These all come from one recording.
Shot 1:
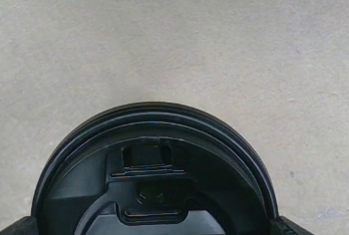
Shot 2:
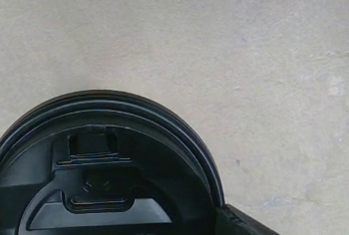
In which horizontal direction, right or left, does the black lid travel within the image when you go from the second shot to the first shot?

Right

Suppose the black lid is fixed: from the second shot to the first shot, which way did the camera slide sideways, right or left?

Left

